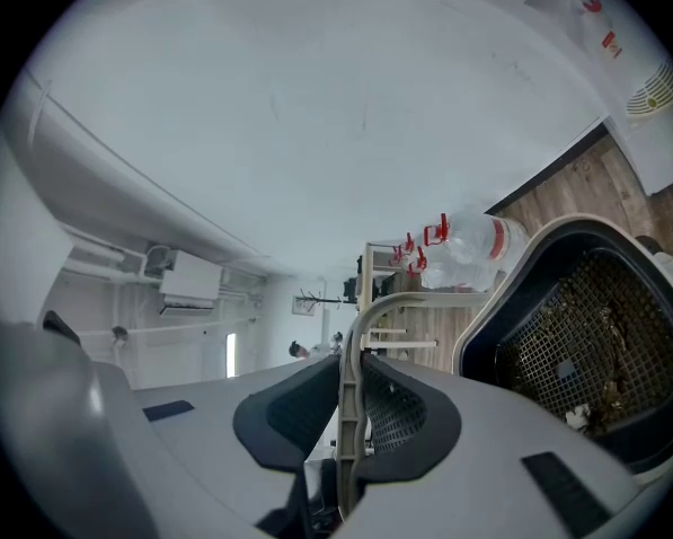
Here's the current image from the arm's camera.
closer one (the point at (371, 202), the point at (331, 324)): the point at (371, 202)
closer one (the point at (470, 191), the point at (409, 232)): the point at (470, 191)
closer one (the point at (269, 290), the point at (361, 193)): the point at (361, 193)
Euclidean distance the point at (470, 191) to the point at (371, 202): 470mm
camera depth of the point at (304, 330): 3141mm
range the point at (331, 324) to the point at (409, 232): 2505mm
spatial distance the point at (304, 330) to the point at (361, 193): 2936mm
